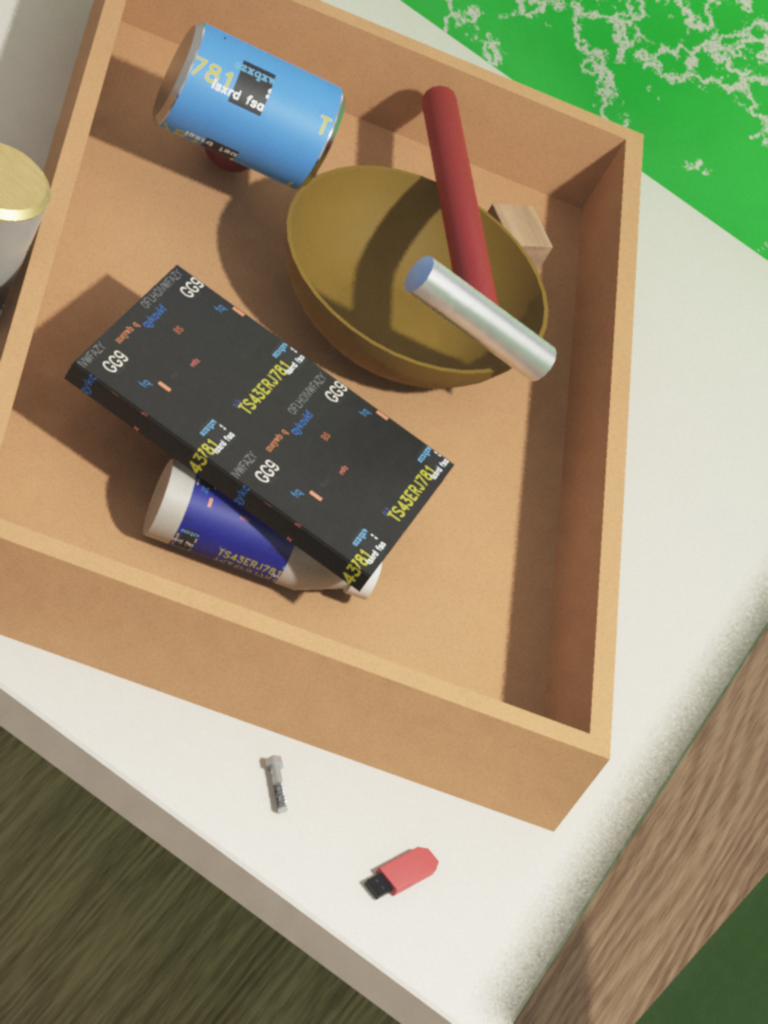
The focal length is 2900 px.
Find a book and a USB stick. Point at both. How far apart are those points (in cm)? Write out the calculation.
Book: pixel (262, 424), depth ≈ 175.6 cm
USB stick: pixel (402, 872), depth ≈ 164.6 cm
Offset in the image plane ≈ 27.1 cm
Depth offset = 175.6 − 164.6 = 11.0 cm
Total distance = √(offset in the image plane² + depth offset²) = √(27.1² + 11.0²) = 29.2 cm
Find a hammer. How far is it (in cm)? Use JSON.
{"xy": [468, 252], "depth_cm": 188.7}
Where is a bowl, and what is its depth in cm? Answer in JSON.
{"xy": [369, 263], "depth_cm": 198.6}
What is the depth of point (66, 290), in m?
1.86
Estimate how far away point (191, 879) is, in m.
2.77
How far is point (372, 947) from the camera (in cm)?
161.2
